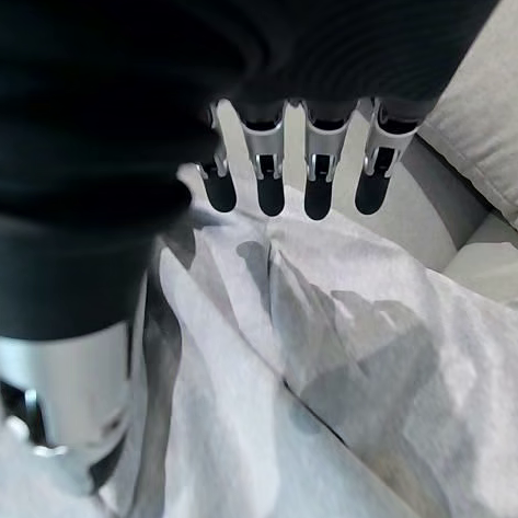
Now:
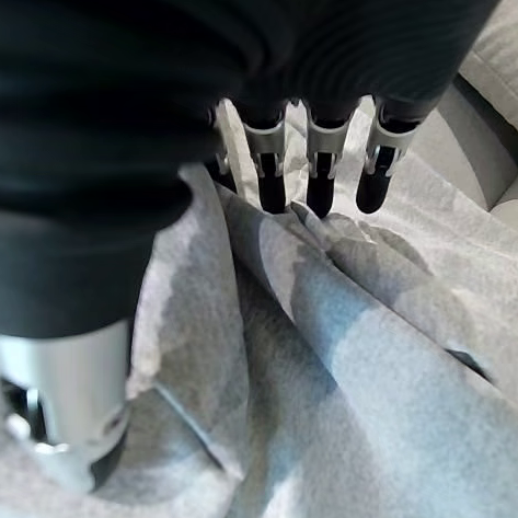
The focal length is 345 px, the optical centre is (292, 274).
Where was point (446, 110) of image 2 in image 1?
[411, 162]
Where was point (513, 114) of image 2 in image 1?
[464, 170]
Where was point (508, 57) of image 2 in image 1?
[452, 124]
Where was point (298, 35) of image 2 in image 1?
on the gripper
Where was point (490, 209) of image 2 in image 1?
[458, 250]
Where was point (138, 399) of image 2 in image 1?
hidden
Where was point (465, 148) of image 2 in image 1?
[431, 196]
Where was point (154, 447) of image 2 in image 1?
hidden
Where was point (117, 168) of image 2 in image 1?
on the gripper
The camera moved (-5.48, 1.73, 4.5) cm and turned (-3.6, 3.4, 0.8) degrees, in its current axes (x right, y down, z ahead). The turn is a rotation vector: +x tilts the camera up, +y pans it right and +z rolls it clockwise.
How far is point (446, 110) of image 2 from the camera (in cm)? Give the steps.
In image 1: (411, 162)
Lens distortion: small
With the camera's turn undone = (411, 162) rotated by (3.6, -3.4, -0.8) degrees = (389, 138)
Parallax in x = 389 − 446 = -57 px
Pixels from centre = 389 − 292 = 97 px
Depth = (focal length × move right − pixels from centre × move ahead) / parallax = (345 × (-5.48) − 97 × 4.5) / (-57) = (-1890.6 − 436.5) / (-57) = -2327.1 / (-57) = 40.8 cm
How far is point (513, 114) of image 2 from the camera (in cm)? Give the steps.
In image 1: (464, 170)
Lens distortion: small
With the camera's turn undone = (464, 170) rotated by (3.6, -3.4, -0.8) degrees = (441, 147)
Parallax in x = 441 − 513 = -72 px
Pixels from centre = 441 − 292 = 149 px
Depth = (focal length × move right − pixels from centre × move ahead) / parallax = (345 × (-5.48) − 149 × 4.5) / (-72) = (-1890.6 − 670.5) / (-72) = -2561.1 / (-72) = 35.6 cm
